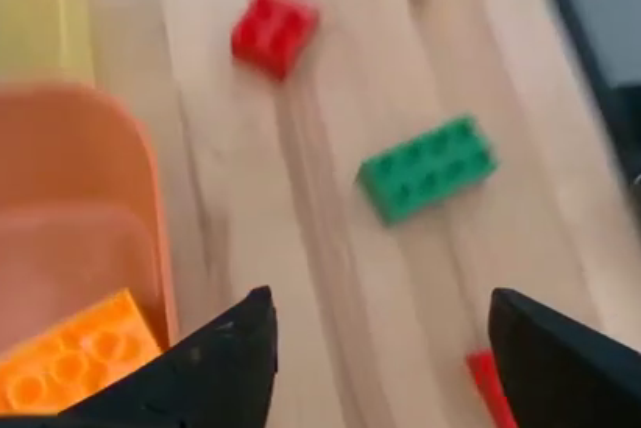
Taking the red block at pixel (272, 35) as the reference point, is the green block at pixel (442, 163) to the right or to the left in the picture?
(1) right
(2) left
1
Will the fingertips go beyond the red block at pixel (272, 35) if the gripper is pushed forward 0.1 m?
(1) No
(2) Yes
1
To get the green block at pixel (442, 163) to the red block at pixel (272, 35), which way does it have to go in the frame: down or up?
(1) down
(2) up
2
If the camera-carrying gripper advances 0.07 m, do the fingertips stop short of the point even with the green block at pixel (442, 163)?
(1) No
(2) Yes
2
